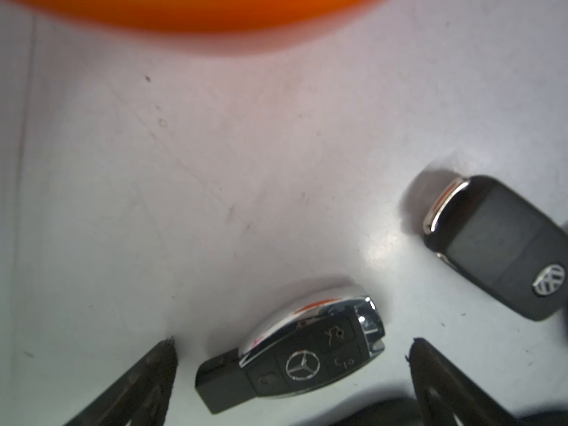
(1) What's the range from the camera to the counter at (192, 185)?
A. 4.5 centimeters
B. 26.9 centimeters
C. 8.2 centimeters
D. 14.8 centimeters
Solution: C. 8.2 centimeters
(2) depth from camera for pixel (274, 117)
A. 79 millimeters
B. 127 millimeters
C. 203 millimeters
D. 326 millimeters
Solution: A. 79 millimeters
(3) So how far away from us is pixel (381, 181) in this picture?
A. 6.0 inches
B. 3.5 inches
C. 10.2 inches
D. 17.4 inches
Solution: B. 3.5 inches
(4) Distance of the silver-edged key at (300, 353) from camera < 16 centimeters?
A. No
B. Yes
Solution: B. Yes
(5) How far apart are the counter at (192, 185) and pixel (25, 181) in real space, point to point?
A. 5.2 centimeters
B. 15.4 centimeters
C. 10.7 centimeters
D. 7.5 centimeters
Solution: A. 5.2 centimeters
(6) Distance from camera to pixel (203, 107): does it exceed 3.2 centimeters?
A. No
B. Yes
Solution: B. Yes
